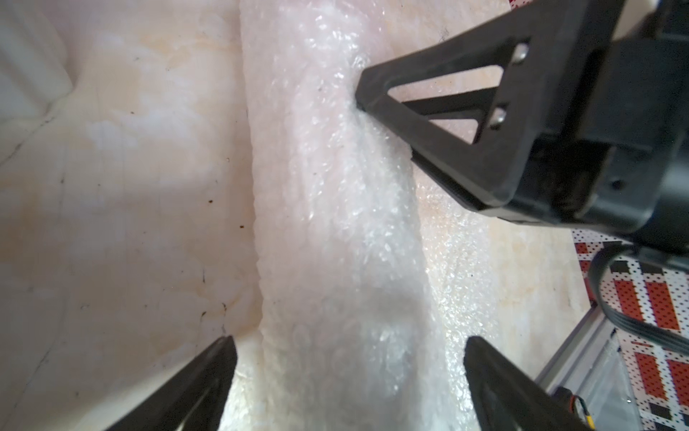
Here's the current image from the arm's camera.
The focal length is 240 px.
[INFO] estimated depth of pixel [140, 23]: 13.8 cm
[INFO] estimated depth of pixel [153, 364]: 12.2 cm
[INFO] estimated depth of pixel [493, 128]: 8.9 cm
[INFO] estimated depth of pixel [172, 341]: 12.7 cm
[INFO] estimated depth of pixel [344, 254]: 9.7 cm
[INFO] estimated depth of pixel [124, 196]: 12.5 cm
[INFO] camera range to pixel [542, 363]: 29.2 cm
